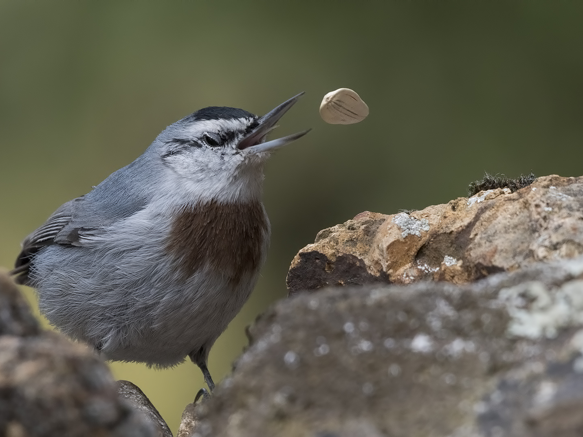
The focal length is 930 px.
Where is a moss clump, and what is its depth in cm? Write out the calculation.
Position in the image: (500, 183)
Edge pixels: (469, 186), (536, 178)
Size in the image = √((536 − 469)² + (186 − 178)²) = 67 px
Actual size ≈ 1.6 cm
Depth = focal length × actual size / size in the image = 930 × 1.6 / 67 = 22.2 cm
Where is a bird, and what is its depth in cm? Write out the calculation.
Position in the image: (161, 242)
Edge pixels: (72, 337), (302, 92)
Size in the image = √((302 − 72)² + (337 − 92)²) = 336 px
Actual size ≈ 8.7 cm
Depth = focal length × actual size / size in the image = 930 × 8.7 / 336 = 24.1 cm
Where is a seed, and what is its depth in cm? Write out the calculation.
Position in the image: (343, 107)
Edge pixels: (320, 106), (368, 108)
Size in the image = √((368 − 320)² + (108 − 106)²) = 48 px
Actual size ≈ 1.2 cm
Depth = focal length × actual size / size in the image = 930 × 1.2 / 48 = 23.2 cm
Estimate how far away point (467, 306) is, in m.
0.147
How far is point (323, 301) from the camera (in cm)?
15.0
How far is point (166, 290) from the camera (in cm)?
23.1
